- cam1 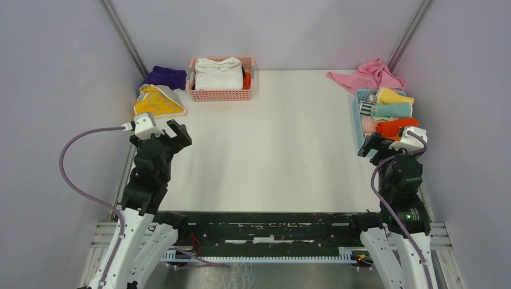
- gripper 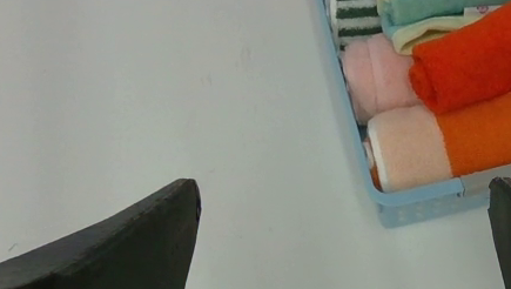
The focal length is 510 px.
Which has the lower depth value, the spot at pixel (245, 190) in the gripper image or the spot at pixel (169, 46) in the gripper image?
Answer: the spot at pixel (245, 190) in the gripper image
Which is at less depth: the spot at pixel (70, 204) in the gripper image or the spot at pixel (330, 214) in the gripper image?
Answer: the spot at pixel (330, 214) in the gripper image
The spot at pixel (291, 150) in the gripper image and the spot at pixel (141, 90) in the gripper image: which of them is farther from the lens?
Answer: the spot at pixel (141, 90) in the gripper image
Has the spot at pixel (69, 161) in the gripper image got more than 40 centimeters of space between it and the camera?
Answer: yep
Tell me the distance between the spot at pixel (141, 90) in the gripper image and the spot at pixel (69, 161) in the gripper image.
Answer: roughly 9.8 centimeters
